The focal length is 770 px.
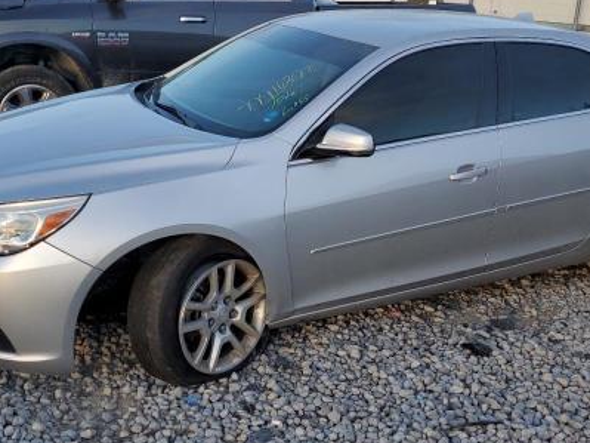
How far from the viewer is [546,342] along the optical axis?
4069mm

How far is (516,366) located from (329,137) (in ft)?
4.94

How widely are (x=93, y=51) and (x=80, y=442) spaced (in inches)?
185

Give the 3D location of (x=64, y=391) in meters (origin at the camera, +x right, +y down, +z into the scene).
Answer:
(-1.01, 0.75, 3.40)

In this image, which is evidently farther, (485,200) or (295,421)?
(485,200)

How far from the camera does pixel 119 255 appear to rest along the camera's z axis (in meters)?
3.13

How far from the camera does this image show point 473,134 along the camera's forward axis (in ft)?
12.8

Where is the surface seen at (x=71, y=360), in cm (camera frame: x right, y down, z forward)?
(-92, 57, 320)

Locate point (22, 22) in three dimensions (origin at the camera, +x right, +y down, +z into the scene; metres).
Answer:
(-2.37, -1.73, 6.69)

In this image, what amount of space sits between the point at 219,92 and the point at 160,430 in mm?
1787

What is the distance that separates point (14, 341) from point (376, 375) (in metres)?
1.63

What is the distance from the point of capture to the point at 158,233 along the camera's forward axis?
3170 millimetres

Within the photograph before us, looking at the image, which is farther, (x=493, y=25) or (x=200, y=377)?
(x=493, y=25)

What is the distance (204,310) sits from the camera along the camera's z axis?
3.42 m

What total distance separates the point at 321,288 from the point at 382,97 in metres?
0.97

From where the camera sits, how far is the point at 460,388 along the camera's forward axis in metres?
3.58

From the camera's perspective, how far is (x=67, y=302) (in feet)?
10.1

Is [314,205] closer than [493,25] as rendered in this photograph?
Yes

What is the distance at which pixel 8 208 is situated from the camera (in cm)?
306

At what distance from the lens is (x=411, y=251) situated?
3.80 metres

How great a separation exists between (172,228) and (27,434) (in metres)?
0.99
